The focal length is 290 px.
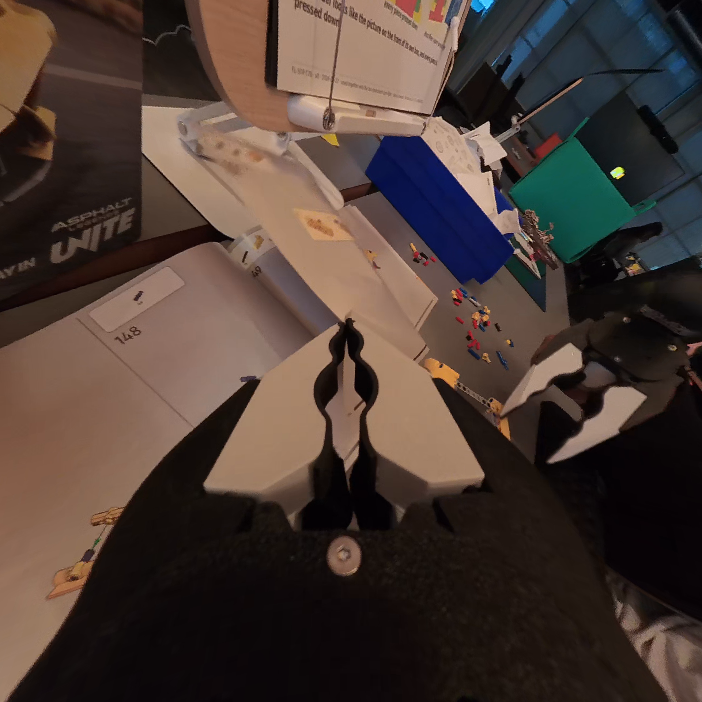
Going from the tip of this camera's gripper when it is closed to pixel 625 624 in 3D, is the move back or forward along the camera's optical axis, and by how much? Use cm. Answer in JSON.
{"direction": "forward", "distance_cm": 19.8}

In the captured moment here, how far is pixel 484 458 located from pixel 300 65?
0.734 feet

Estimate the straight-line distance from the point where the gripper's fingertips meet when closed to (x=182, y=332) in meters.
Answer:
0.116

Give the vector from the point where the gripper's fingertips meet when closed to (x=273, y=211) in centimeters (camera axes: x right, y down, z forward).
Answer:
(-4.4, -6.5, 1.5)

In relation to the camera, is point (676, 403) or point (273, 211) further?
point (676, 403)

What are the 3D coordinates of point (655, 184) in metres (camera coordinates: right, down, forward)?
(4.987, -2.720, 4.820)

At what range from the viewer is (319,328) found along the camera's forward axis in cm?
25.4

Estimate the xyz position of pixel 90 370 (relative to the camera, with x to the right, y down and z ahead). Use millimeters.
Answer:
(-147, 11, 166)

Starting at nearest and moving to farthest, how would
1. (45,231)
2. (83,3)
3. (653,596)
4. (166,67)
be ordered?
(83,3) < (45,231) < (653,596) < (166,67)

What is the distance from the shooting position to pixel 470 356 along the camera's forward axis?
0.436 m

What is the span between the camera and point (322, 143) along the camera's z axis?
1.555 ft

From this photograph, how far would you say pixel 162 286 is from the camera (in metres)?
0.194

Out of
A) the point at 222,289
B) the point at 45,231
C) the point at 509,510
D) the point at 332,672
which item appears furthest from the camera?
the point at 222,289

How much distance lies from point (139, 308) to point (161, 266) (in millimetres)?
34

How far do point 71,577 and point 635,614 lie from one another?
574mm

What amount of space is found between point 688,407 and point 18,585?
61.0cm

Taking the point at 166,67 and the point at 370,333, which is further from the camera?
the point at 166,67

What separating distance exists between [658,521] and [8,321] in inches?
25.17

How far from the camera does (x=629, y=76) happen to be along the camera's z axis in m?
4.760

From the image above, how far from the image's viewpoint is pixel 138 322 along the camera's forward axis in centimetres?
18.2

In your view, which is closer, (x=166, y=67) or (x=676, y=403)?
(x=676, y=403)

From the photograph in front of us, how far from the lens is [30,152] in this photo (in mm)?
126

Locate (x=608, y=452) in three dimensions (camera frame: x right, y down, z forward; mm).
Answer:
(375, 147, 428)

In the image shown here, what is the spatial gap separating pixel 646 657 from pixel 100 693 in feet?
1.813

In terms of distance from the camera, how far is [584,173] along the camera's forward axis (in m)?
1.094

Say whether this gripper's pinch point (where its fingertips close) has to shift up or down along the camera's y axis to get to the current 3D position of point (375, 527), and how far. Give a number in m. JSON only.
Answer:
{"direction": "down", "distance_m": 0.143}

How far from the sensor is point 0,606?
11.9 centimetres
